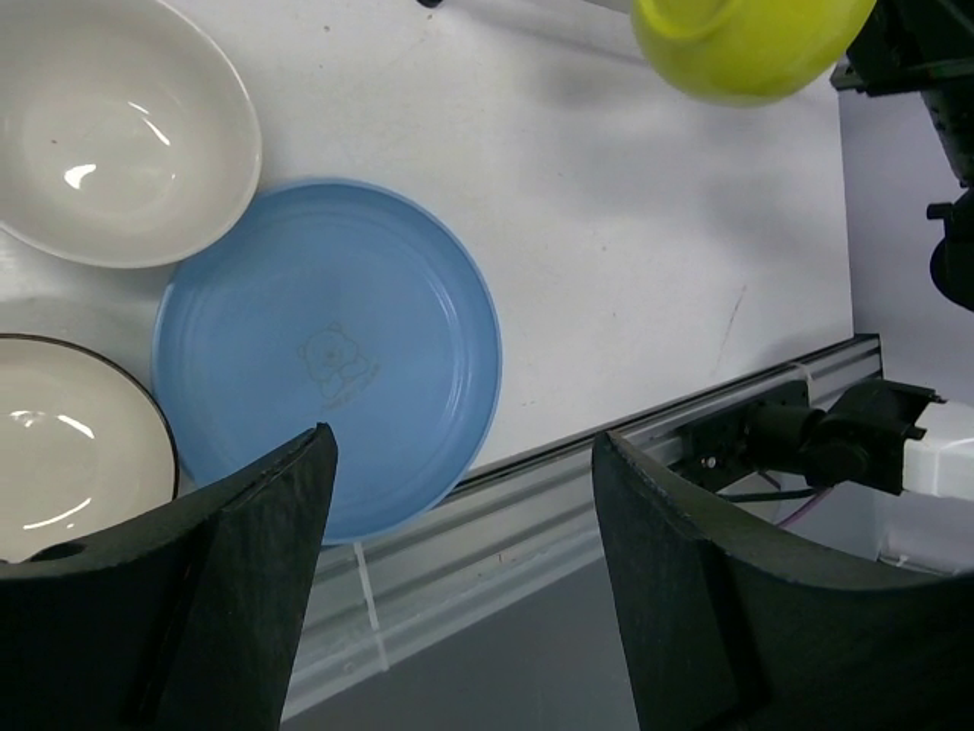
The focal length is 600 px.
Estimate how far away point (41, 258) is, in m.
0.27
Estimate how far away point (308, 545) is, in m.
0.13
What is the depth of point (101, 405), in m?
0.27
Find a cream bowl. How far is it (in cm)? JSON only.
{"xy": [130, 130], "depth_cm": 29.0}
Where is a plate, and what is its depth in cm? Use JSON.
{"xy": [340, 311], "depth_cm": 34.7}
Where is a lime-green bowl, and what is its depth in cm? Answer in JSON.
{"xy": [725, 52], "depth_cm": 25.2}
